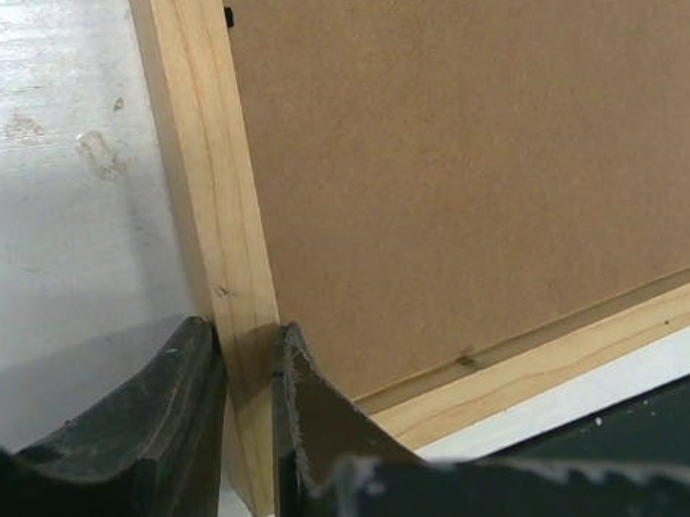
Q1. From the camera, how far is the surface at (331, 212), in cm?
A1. Approximately 16.6 cm.

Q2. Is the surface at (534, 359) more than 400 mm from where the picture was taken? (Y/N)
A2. N

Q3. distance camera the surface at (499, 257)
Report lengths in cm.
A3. It's roughly 19.9 cm from the lens.

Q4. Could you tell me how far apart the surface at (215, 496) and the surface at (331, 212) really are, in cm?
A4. Roughly 7.5 cm.

